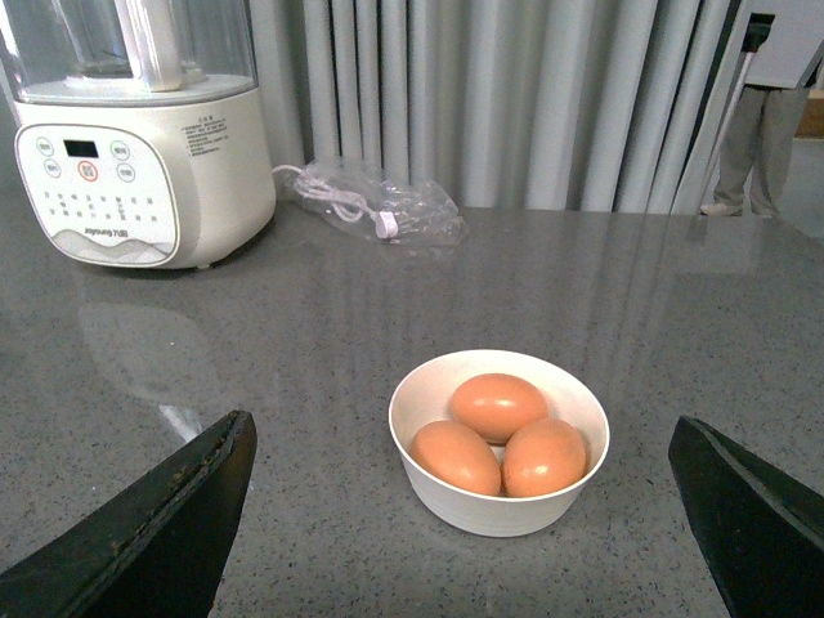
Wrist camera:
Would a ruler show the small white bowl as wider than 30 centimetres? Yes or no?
No.
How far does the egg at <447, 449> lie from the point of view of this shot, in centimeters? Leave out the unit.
26
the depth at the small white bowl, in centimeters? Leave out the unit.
31
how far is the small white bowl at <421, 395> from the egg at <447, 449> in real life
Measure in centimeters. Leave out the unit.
5
